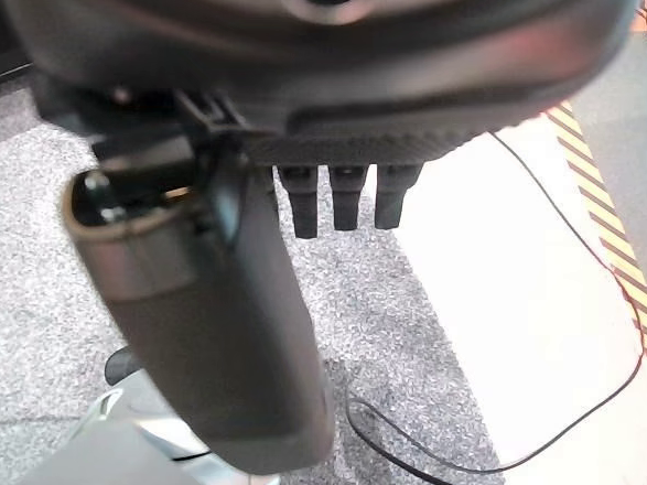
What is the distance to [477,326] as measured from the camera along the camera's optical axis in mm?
549

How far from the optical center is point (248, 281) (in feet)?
0.214

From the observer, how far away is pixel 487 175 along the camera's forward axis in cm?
64.6

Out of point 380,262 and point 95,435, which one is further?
point 380,262

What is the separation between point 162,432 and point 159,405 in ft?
0.058

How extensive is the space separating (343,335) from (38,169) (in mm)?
510

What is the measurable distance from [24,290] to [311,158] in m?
0.541

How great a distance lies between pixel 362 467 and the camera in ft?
1.475

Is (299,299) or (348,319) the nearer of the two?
(299,299)

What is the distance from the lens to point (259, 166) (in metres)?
0.075

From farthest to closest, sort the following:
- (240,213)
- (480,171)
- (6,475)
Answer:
(480,171), (6,475), (240,213)

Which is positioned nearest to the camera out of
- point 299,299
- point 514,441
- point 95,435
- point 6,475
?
point 299,299

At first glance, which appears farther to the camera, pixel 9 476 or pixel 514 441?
pixel 514 441

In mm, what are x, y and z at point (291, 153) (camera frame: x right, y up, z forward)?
(-8, 20, 75)

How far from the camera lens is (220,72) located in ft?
0.163

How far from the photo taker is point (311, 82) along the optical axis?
5.1cm

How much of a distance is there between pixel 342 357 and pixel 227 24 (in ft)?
1.592

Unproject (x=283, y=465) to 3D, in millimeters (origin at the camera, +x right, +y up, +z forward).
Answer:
(-11, -63, 90)

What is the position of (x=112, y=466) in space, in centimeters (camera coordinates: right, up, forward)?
(-9.2, -9.8, 13.6)

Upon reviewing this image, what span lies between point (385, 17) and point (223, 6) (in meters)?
0.021

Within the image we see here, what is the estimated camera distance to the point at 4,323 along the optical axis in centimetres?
41.9

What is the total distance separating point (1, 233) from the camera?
44.0 cm

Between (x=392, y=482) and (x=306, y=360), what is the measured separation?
1.592 ft
